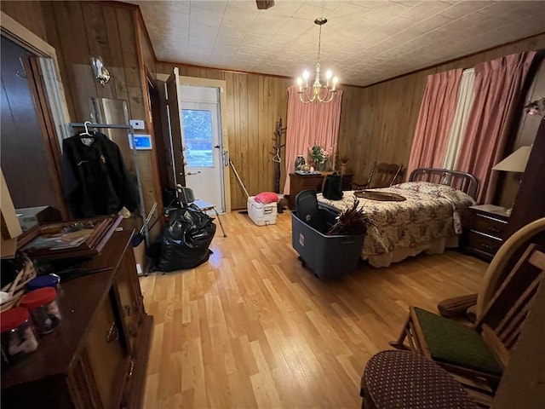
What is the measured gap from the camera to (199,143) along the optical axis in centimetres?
388

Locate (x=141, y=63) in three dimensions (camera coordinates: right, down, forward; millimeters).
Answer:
(-1159, -1250, 2008)

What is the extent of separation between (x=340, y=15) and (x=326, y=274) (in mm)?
2369

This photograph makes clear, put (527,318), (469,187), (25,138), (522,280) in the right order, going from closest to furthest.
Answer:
(527,318) < (522,280) < (25,138) < (469,187)

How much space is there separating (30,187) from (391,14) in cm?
339

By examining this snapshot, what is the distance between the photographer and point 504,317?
108 cm

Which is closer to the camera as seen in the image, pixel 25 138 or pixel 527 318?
pixel 527 318

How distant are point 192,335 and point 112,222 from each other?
95 cm

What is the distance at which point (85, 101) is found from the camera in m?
1.93

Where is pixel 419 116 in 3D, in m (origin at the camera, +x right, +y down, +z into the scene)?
(2.32, -1.39, 3.57)

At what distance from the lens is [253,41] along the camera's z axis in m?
2.65

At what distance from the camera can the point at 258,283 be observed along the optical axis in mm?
2162

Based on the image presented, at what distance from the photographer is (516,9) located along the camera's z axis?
1945 mm

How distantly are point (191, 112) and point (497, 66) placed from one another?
4.11 metres

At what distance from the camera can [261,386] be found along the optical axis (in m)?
1.26

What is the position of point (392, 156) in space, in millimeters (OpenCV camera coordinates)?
(2245, -896, 4219)

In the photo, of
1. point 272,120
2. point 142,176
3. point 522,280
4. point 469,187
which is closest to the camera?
point 522,280

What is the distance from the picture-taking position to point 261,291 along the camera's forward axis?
6.70 ft

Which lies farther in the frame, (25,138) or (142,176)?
(142,176)

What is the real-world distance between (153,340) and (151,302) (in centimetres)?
44

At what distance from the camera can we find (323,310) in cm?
182

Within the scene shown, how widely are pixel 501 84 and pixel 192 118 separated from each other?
413 cm

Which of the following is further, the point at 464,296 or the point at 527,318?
the point at 464,296
